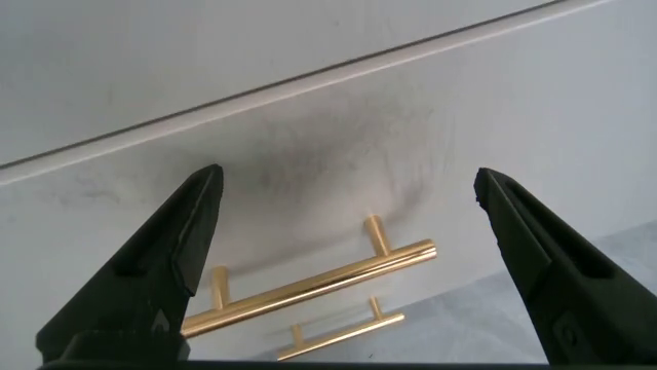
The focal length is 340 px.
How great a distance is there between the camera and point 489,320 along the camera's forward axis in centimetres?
55.0

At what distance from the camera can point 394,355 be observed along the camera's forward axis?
550mm

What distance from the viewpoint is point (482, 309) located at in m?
0.559

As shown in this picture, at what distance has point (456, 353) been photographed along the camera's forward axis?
1.758ft
